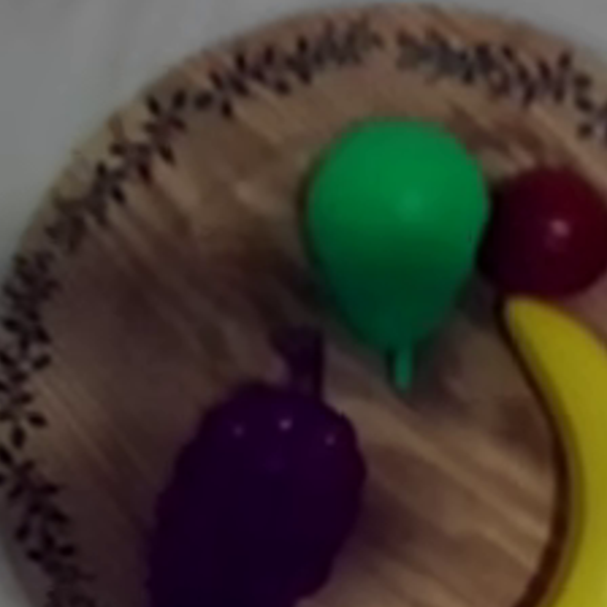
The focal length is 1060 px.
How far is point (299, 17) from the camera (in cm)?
38.6
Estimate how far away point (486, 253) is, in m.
0.36
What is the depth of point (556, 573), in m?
0.35
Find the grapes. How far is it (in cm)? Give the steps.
Pixel: (253, 497)
Endpoints: (176, 458), (346, 543)
Apparent span = √((346 - 176)² + (543 - 458)²) = 190 px
True span ≈ 6.3 cm
Distance = focal length × true span / apparent span = 1060 × 6.3 / 190 = 35.1 cm
